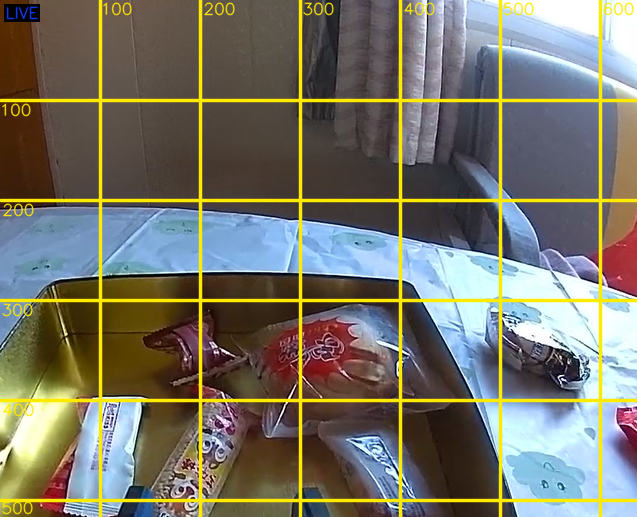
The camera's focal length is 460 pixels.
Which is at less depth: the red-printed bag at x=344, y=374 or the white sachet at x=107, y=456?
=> white sachet
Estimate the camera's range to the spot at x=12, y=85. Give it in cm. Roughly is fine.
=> 128
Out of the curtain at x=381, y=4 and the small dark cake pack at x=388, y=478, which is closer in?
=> small dark cake pack
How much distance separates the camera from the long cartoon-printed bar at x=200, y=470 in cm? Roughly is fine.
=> 20
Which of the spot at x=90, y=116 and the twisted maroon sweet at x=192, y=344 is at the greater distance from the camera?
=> spot at x=90, y=116
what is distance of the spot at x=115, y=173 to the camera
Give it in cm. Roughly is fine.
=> 156
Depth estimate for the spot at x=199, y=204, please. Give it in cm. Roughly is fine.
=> 157
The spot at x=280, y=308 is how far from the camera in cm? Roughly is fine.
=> 33
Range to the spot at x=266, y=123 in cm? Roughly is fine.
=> 142
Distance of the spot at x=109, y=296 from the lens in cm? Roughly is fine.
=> 31
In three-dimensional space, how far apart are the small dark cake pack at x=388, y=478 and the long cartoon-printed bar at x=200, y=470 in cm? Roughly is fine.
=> 10
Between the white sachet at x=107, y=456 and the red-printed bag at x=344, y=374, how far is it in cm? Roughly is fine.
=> 14
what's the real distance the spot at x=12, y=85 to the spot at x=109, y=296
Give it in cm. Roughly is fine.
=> 147
